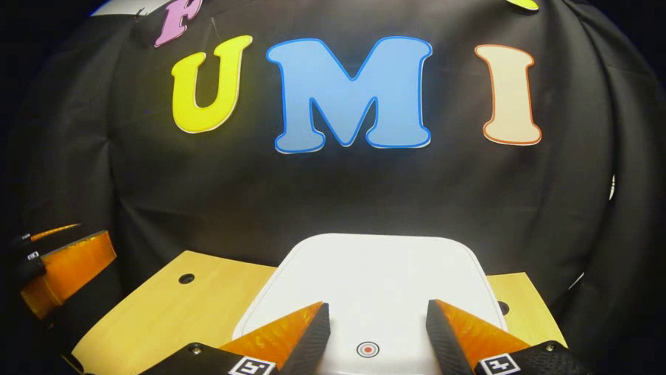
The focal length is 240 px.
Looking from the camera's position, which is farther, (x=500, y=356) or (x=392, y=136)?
(x=392, y=136)

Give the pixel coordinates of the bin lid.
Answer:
[369,283]

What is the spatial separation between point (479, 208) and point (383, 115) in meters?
0.310

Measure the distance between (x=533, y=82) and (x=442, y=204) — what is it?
400mm

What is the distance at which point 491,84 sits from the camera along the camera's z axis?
0.362 m

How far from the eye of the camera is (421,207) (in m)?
0.471

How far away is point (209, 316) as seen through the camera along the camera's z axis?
15.85 inches

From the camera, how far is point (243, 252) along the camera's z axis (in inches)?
23.53

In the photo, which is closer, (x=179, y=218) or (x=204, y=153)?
(x=204, y=153)

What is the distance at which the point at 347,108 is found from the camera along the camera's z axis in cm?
43.6

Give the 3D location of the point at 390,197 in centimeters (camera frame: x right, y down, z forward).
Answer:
(11.7, 2.4, 47.7)

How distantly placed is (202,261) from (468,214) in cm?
74.4

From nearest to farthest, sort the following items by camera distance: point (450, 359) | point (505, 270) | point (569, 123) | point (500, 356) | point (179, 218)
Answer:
point (500, 356) < point (450, 359) < point (569, 123) < point (505, 270) < point (179, 218)

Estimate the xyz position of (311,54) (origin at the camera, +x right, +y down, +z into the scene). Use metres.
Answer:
(-0.059, -0.312, 0.415)

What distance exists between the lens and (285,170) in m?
0.500

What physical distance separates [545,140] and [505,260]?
37.0 cm

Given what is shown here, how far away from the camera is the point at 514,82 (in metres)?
0.346

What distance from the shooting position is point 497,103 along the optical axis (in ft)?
1.220
